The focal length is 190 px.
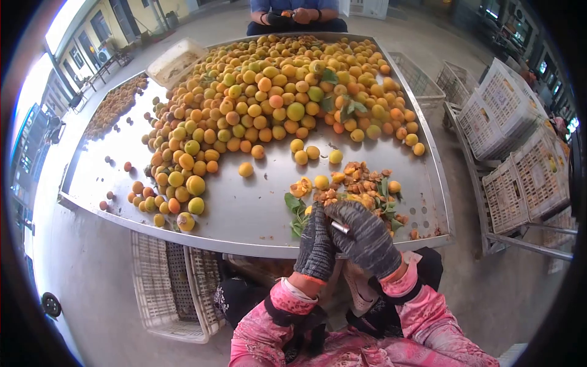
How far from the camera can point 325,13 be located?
2.306 ft

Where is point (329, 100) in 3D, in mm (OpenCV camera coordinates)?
(91, -209, 499)

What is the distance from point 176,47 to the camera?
699mm

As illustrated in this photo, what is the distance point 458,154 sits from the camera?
31.40 inches

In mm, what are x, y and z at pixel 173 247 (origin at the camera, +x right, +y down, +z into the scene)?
(-631, 372, 750)

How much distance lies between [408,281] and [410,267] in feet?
0.075

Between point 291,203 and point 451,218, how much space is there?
0.418 m

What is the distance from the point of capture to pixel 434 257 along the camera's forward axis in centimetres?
29.7

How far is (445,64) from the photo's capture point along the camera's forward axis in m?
0.929

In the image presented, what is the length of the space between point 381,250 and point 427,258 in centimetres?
18.4

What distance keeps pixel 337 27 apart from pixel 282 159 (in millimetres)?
860

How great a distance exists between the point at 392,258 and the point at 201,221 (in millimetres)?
459

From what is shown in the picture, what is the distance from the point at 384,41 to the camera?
157.7 cm

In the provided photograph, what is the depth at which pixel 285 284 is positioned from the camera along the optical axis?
25.6cm

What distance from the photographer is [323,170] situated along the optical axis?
0.517 m

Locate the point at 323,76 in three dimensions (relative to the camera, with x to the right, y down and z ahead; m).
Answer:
(0.075, -0.282, 0.489)

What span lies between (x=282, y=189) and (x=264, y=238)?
0.430ft

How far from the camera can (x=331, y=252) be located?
10.40 inches
